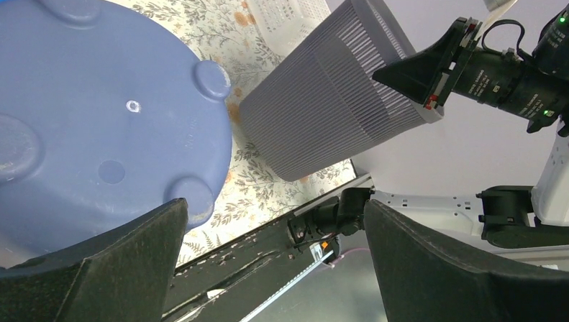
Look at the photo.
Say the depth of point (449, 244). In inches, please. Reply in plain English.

The distance from the camera to point (449, 244) is 3.6 inches.

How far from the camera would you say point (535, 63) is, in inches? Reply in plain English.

From the lens, point (535, 63) is about 13.0 inches away.

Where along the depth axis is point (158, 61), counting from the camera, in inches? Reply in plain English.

The camera depth at point (158, 61) is 9.3 inches.

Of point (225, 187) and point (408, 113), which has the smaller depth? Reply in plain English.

Looking at point (225, 187) and point (408, 113), the camera sits closer to point (408, 113).

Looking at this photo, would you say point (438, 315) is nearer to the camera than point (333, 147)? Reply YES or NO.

YES

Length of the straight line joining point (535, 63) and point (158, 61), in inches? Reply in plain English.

The distance separating point (535, 63) and point (158, 61) is roughly 14.9 inches.

